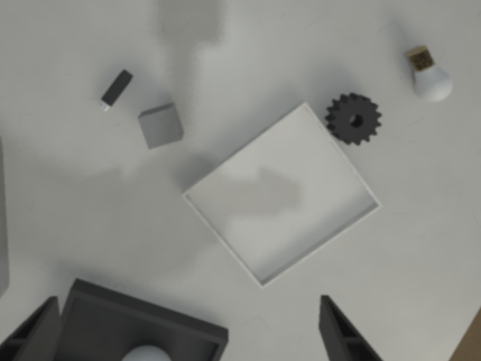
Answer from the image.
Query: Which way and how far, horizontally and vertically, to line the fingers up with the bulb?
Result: Right by 188 mm and up by 61 mm.
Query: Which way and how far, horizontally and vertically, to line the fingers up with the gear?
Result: Right by 137 mm and up by 20 mm.
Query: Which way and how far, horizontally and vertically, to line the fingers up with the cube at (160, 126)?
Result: Left by 37 mm and up by 20 mm.
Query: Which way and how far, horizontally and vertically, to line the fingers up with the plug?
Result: Left by 78 mm and up by 47 mm.
